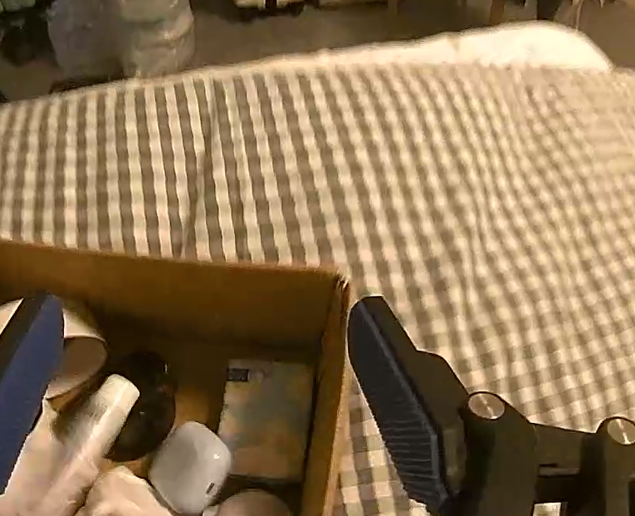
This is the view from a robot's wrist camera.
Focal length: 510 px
Estimate depth: the white tube at (100,424). (in m)
If something is missing from the image, reply N/A. -> Roughly 0.26 m.
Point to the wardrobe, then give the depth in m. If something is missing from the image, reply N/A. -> N/A
